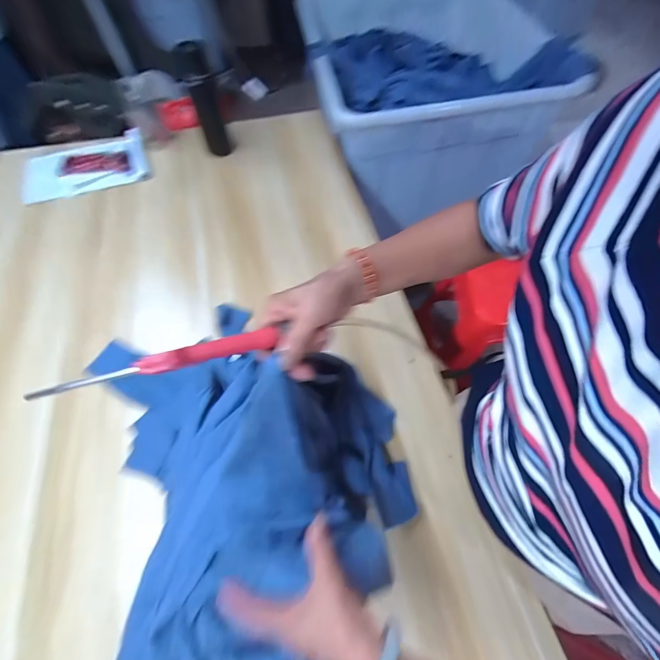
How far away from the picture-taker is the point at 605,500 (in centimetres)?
20.1

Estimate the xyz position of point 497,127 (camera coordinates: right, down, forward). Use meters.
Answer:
(0.524, -0.633, 1.036)

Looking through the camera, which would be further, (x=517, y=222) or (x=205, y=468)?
(x=205, y=468)

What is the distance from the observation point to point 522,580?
20.41 inches

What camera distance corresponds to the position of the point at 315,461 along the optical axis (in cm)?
41.7

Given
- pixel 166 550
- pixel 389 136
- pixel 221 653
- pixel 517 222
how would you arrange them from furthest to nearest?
pixel 389 136
pixel 166 550
pixel 221 653
pixel 517 222

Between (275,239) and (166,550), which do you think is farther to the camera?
(275,239)

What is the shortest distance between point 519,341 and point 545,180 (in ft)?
0.433

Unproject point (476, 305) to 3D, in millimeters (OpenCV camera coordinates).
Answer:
(432, -72, 975)

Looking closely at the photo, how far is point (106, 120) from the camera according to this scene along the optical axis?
38.88 inches

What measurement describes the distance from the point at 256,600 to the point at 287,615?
36 millimetres

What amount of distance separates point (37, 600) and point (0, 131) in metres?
1.371

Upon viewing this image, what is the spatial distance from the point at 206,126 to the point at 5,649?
1075 mm

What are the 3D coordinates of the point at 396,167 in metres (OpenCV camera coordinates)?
(0.221, -0.540, 1.102)

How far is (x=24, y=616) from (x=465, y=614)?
65.9cm

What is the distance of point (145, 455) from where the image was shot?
0.541 meters

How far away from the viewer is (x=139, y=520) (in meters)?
0.627

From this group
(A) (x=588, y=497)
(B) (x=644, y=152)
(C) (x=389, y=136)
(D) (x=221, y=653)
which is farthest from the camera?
(C) (x=389, y=136)

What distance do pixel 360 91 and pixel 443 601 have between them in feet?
4.298

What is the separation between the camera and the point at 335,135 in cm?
99.7

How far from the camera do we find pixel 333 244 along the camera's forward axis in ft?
4.279

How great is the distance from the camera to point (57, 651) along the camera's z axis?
0.477 meters

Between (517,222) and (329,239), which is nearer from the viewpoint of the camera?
(517,222)
